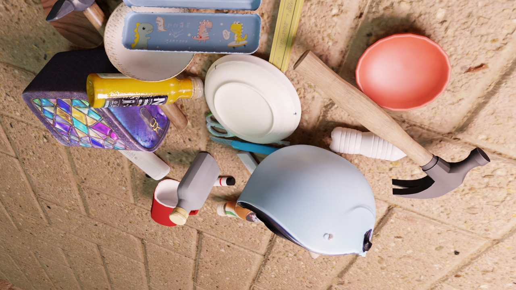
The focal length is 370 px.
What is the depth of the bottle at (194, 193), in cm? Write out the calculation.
Opposite edges: (211, 155), (175, 224)
True size: about 16.3 cm
Apparent size = sqrt((211 - 175)^2 + (224 - 155)^2) = 78 px
Distance = focal length * true size / apparent size = 370 * 16.3 / 78 = 77.3 cm
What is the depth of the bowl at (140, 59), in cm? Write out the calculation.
Opposite edges: (106, 54), (194, 54)
True size: about 14.1 cm
Apparent size = 194 - 106 = 88 px
Distance = focal length * true size / apparent size = 370 * 14.1 / 88 = 59.3 cm
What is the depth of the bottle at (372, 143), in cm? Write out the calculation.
Opposite edges: (330, 143), (406, 155)
True size: about 12.9 cm
Apparent size = sqrt((406 - 330)^2 + (155 - 143)^2) = 77 px
Distance = focal length * true size / apparent size = 370 * 12.9 / 77 = 62.0 cm
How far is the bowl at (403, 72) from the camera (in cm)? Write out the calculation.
Opposite edges: (355, 72), (450, 72)
True size: about 13.3 cm
Apparent size = 450 - 355 = 95 px
Distance = focal length * true size / apparent size = 370 * 13.3 / 95 = 51.8 cm
